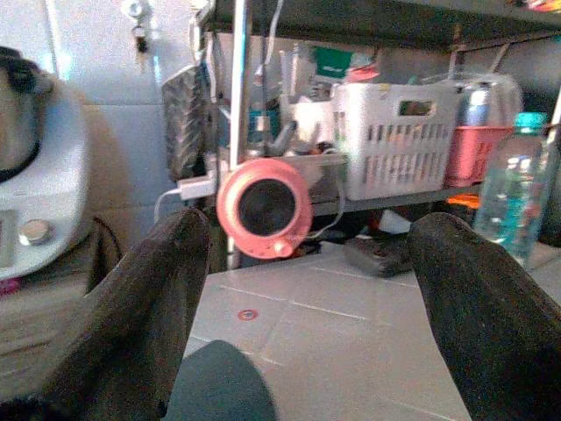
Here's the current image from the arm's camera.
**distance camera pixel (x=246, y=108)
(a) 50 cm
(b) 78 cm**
(a)

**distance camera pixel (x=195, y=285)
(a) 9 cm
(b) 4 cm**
(a)

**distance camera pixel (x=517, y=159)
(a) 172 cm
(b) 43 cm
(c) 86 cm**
(b)

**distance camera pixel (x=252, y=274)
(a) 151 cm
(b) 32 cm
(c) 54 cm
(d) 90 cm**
(c)

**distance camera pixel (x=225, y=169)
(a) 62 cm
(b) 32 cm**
(a)

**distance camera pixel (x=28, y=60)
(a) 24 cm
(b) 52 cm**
(b)

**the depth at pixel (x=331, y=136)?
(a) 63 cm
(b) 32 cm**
(a)

